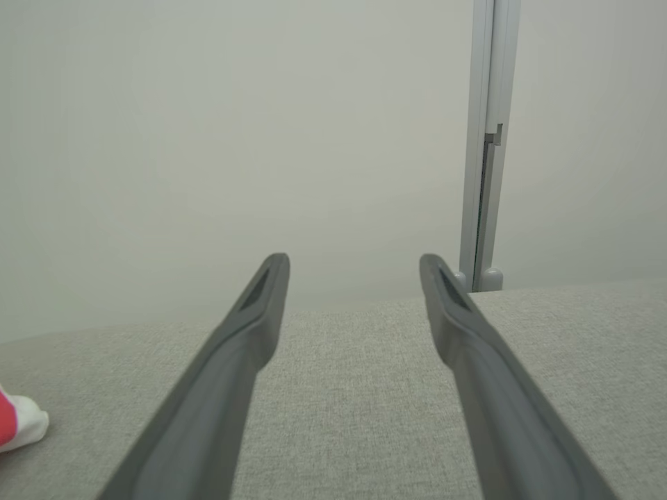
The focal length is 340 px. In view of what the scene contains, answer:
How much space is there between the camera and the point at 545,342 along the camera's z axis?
9.57 inches

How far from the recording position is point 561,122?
1.649 feet

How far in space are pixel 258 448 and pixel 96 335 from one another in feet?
0.825

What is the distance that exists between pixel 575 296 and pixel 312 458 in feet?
0.912

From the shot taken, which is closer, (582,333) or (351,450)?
(351,450)

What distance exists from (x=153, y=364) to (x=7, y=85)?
1.700 ft

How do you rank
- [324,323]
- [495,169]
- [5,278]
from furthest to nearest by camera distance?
[5,278] → [495,169] → [324,323]

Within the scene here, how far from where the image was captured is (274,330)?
3.41 inches

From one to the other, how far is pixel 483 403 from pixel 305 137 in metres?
0.508

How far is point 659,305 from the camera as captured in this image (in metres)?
0.271

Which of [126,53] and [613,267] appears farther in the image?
[613,267]

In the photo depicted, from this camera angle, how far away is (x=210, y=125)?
520 mm

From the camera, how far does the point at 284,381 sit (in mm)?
242

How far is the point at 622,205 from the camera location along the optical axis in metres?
0.554

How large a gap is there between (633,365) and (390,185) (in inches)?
15.85

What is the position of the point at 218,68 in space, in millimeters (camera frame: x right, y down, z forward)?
(-163, -260, 489)

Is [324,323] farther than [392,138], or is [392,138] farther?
[392,138]

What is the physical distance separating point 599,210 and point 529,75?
0.911ft

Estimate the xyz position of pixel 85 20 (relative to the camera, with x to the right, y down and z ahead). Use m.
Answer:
(-0.341, -0.315, 0.468)

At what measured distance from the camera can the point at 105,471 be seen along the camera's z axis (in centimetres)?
19.3

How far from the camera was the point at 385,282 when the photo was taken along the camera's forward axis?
2.030 ft

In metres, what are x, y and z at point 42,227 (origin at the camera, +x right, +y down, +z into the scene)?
(-0.485, -0.038, 0.593)

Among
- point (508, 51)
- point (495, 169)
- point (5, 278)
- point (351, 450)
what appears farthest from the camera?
point (5, 278)
